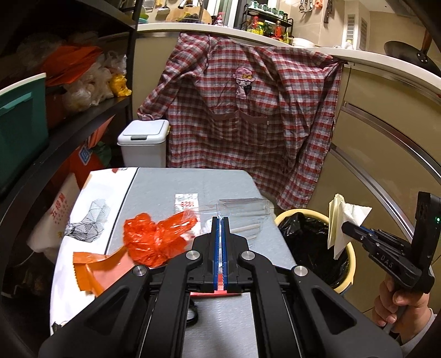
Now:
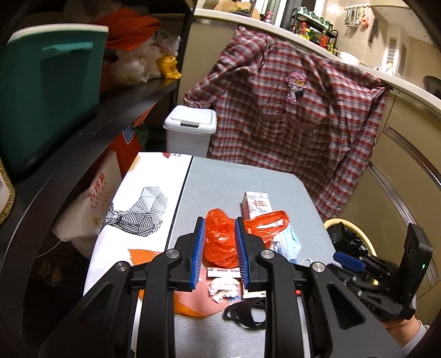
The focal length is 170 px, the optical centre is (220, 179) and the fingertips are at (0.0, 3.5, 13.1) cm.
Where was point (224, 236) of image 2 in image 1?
[138, 236]
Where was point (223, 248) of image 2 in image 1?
[139, 247]
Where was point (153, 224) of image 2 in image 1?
[97, 232]
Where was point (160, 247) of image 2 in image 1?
[101, 250]
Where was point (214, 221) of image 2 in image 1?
[128, 223]
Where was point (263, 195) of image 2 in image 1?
[192, 196]
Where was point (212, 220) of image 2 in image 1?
[127, 223]
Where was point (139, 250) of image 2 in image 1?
[82, 253]
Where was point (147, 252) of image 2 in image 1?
[89, 254]
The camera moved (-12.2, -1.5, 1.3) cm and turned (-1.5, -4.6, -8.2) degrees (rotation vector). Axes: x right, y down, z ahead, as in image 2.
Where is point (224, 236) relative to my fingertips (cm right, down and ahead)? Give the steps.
In image 1: (138, 236)
Lens distortion: too large to triangulate
Estimated depth ≈ 22.7 cm
Right of the camera ≈ 0.5 cm
Down from the camera ≈ 7.9 cm
Offset = (right, down, depth) - fingertips = (0.5, 7.9, 22.7) - (0.0, 3.5, 13.1) = (0.5, 4.4, 9.6) cm
Between the fingers? no
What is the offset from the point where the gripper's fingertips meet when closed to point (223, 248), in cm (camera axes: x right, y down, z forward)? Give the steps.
In image 1: (139, 247)
Lens distortion: too large to triangulate
Estimated depth ≈ 22.3 cm
Right of the camera ≈ 0.4 cm
Down from the camera ≈ 9.6 cm
Offset = (right, down, depth) - fingertips = (0.4, 9.6, 22.3) - (0.0, 3.5, 13.1) = (0.4, 6.1, 9.2) cm
Between the fingers? no
